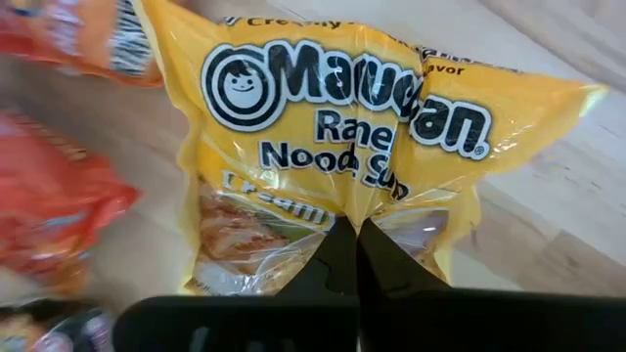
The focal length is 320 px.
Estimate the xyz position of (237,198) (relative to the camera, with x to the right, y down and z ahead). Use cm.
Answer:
(-2.9, 0.7, 11.3)

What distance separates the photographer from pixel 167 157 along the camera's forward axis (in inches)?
7.36

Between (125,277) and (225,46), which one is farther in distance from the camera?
(125,277)

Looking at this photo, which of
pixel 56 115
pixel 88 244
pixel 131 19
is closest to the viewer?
pixel 131 19

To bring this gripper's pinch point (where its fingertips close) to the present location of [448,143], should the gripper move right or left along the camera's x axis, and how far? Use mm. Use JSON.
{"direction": "right", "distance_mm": 31}

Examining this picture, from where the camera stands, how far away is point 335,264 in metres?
0.070

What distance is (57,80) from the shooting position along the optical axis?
176 millimetres

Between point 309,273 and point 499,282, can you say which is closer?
point 309,273

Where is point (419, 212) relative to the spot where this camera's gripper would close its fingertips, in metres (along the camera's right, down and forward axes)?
(0.025, -0.006, 0.001)

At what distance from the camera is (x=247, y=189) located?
0.364 feet

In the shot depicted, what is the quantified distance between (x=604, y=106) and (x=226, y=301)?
8.26 inches

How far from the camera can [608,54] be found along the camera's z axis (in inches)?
6.08

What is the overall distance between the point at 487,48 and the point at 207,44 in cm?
13.6

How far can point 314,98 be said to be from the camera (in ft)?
0.314

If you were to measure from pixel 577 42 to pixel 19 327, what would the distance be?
1.152ft

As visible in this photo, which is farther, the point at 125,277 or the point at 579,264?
the point at 125,277

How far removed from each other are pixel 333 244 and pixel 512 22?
0.485 ft

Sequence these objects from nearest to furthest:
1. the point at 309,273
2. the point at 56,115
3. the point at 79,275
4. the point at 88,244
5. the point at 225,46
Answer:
the point at 309,273 → the point at 225,46 → the point at 88,244 → the point at 56,115 → the point at 79,275

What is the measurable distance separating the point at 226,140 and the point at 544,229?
0.614ft

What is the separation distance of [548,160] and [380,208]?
0.419 feet

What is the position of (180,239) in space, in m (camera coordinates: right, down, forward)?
(-0.089, 0.040, 0.204)

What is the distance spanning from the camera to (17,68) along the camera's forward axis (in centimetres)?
17.6

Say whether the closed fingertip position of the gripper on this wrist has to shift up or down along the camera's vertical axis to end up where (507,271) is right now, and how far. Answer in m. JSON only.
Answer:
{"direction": "down", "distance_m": 0.040}

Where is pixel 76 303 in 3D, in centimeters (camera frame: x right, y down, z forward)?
(-14.9, 7.8, 19.3)

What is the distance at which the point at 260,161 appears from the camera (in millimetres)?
107

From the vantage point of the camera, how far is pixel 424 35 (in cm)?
15.8

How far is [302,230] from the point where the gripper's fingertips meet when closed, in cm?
1.7
